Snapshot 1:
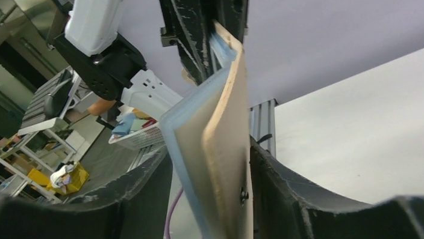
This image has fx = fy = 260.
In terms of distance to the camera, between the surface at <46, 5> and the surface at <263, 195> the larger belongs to the surface at <46, 5>.
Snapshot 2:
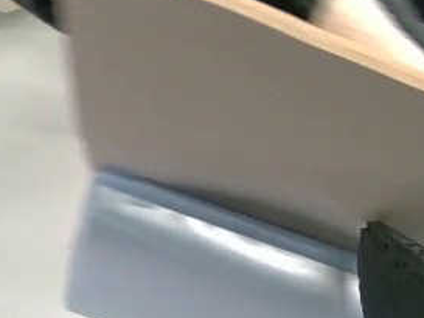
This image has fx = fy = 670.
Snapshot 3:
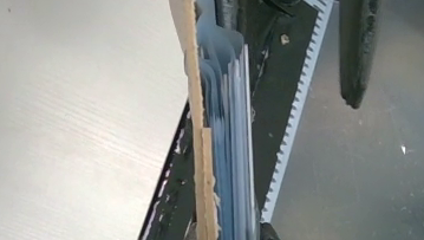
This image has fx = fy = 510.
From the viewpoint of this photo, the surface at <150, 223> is 18.2 inches away.
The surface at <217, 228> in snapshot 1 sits 3.7 inches from the camera.
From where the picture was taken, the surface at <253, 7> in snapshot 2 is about 3.8 inches away.
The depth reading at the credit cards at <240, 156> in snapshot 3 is 3.8 inches.
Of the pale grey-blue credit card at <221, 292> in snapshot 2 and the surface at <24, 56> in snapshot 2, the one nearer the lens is the pale grey-blue credit card at <221, 292> in snapshot 2.
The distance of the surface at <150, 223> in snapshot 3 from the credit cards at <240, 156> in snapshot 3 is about 15.0 inches.
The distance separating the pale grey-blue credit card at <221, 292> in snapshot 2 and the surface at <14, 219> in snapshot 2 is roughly 18.6 inches.
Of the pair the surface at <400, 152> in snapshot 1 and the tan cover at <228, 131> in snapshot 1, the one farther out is the surface at <400, 152> in snapshot 1.
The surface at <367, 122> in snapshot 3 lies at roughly 24.6 inches from the camera.
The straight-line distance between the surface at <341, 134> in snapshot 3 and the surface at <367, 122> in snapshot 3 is 1.9 inches.
